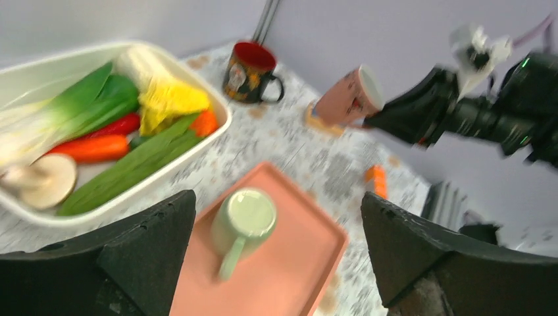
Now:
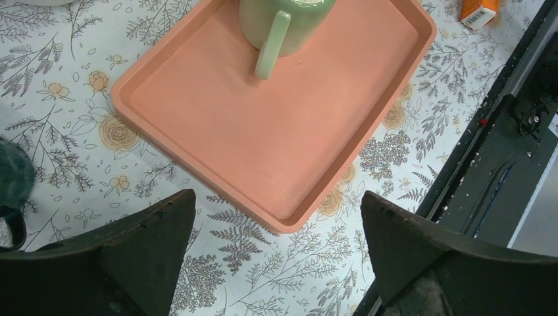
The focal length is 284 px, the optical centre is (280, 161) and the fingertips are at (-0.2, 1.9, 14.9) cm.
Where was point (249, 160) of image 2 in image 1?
out of view
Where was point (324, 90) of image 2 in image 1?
[270, 286]
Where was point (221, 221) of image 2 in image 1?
out of view
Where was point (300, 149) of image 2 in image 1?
out of view
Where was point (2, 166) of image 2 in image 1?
out of view
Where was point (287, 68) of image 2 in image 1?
[242, 270]
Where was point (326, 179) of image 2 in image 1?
out of view
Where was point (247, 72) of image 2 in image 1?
[212, 274]
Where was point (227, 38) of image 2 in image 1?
[199, 249]
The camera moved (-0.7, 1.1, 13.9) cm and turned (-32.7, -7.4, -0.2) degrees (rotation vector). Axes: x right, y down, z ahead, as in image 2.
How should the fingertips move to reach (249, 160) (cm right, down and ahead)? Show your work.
In image 1: out of view, so can't triangulate
Estimated depth: about 30.4 cm
Right of the camera = (x - centre x) * depth / focal length = (249 - 280) * 30.4 / 284 = -3.3 cm
Down from the camera = (y - centre y) * depth / focal length = (160 - 161) * 30.4 / 284 = -0.1 cm
Offset = (right, down, depth) - fingertips = (-3.3, -0.1, 30.4) - (-0.2, 1.9, 14.9) = (-3.1, -2.0, 15.5) cm
Between the fingers? no
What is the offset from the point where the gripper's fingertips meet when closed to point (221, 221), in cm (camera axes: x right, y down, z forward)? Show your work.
In image 1: out of view, so can't triangulate
Estimated depth: about 30.5 cm
Right of the camera = (x - centre x) * depth / focal length = (221 - 280) * 30.5 / 284 = -6.3 cm
Down from the camera = (y - centre y) * depth / focal length = (221 - 161) * 30.5 / 284 = 6.4 cm
Offset = (right, down, depth) - fingertips = (-6.3, 6.4, 30.5) - (-0.2, 1.9, 14.9) = (-6.1, 4.5, 15.6) cm
Between the fingers? no
